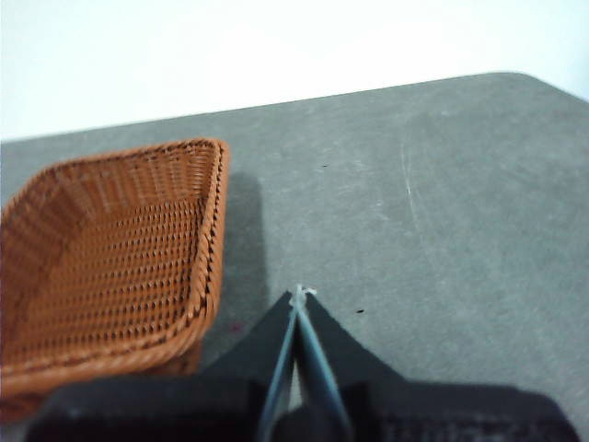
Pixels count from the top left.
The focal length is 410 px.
depth from camera for the basket at [111, 259]
[a] 11.1 cm [b] 36.7 cm [c] 20.2 cm
Answer:
[b]
depth from camera for pixel [213, 155]
[a] 20.5 cm [b] 40.8 cm
Answer:
[b]
depth from camera for pixel [414, 356]
[a] 25.9 cm [b] 46.1 cm
Answer:
[a]
depth from camera for pixel [24, 112]
[a] 138.2 cm [b] 36.3 cm [c] 70.9 cm
Answer:
[c]
depth from camera for pixel [35, 138]
[a] 72.7 cm [b] 123.9 cm [c] 42.6 cm [d] 25.0 cm
Answer:
[a]
depth from camera for pixel [564, 284]
[a] 29.3 cm [b] 16.6 cm [c] 91.9 cm [d] 51.9 cm
Answer:
[a]
How much distance separates the camera from pixel [304, 397]?
[a] 5.2 cm [b] 2.4 cm [c] 11.4 cm
Answer:
[c]
How far is pixel [571, 360] from where the picture was taken?
[a] 47.7 cm [b] 24.3 cm
Answer:
[b]
